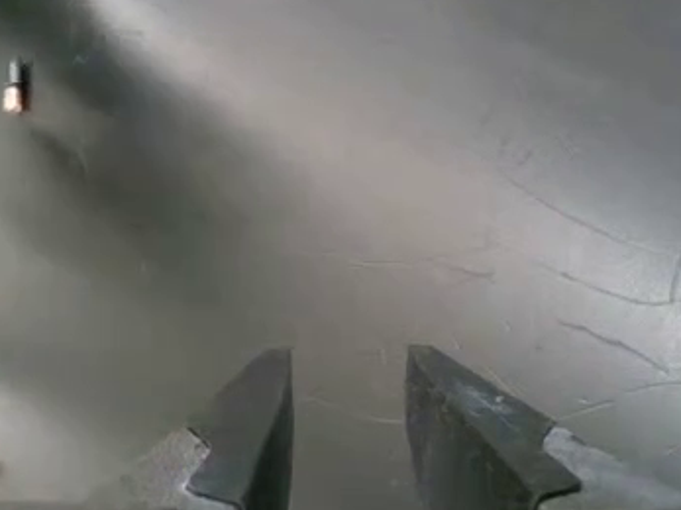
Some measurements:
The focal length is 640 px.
Q1. how much further is the point at (101, 252) than the point at (511, 179) from the cam
A1. 0.083 m.

Q2. At what distance from the camera does the point at (428, 434) appear?
A2. 0.090 m.

Q3. I'd like to know the distance between the point at (428, 434) and the point at (101, 252).
A3. 0.256 m.

Q4. How far back from the lens is the point at (356, 322)?
A4. 0.232 m.

Q5. At what distance from the camera does the point at (432, 185) appear?
A5. 0.239 m.

Q6. i need the depth for the point at (142, 10)
A6. 0.368 m.

